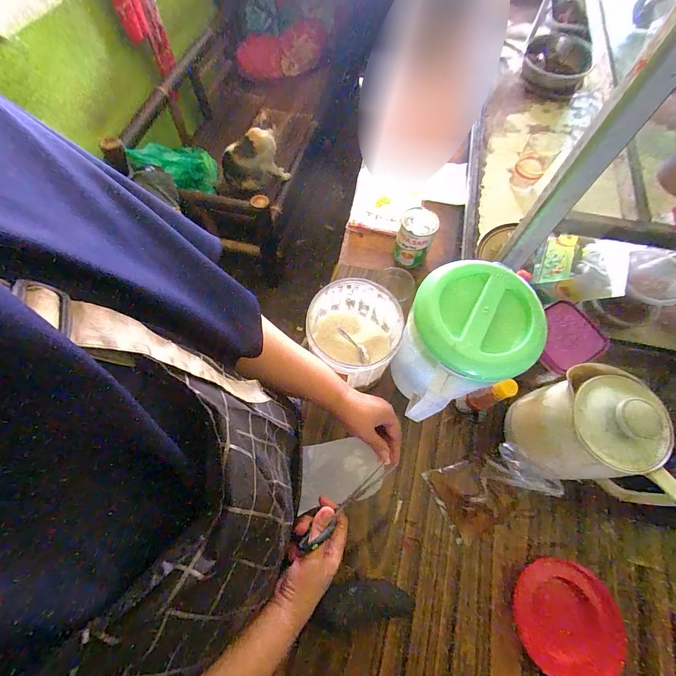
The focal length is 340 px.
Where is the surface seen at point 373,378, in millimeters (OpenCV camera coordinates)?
(57, 64, 541)

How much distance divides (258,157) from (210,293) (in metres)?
1.266

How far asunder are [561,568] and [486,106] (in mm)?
1028

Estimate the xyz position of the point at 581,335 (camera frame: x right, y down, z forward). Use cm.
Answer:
(36.0, -0.3, 49.6)

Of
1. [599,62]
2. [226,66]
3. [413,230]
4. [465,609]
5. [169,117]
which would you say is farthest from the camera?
[226,66]

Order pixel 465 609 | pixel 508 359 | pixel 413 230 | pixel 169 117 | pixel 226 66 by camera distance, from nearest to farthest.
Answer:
pixel 508 359, pixel 465 609, pixel 413 230, pixel 169 117, pixel 226 66

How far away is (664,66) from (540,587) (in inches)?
24.42

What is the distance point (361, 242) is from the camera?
74.8 cm

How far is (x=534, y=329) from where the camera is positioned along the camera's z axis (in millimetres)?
376

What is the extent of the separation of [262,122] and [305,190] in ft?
1.110

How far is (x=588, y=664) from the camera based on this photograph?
0.444 m

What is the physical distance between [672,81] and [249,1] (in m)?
2.189

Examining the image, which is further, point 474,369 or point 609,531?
point 609,531

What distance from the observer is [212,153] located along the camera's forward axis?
4.626 feet

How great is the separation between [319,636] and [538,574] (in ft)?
1.083

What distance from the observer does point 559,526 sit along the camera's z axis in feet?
1.750

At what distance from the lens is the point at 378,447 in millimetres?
462

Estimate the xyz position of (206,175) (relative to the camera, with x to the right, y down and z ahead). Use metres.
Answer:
(-0.557, -0.688, 1.425)

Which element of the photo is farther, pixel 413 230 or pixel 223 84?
pixel 223 84

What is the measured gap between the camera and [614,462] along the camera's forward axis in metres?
0.391

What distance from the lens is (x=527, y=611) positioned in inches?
19.19

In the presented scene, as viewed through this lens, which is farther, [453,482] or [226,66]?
[226,66]

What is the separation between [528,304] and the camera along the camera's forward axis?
1.278 feet
